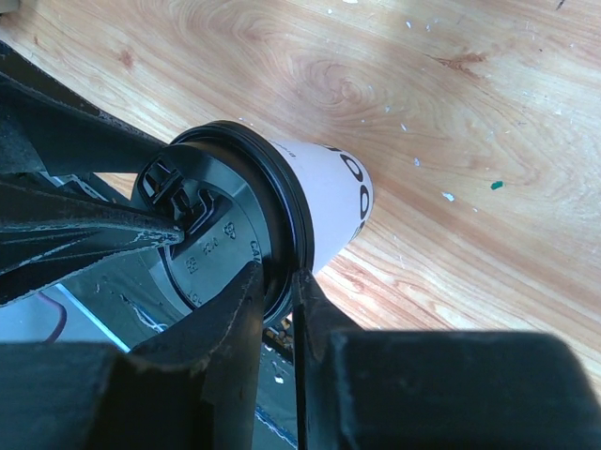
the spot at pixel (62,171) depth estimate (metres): 0.17
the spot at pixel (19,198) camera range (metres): 0.12
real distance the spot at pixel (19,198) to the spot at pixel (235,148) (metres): 0.07
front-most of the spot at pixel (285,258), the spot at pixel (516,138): spot at pixel (285,258)
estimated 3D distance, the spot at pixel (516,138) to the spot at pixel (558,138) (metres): 0.02
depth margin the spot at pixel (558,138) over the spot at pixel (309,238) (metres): 0.05
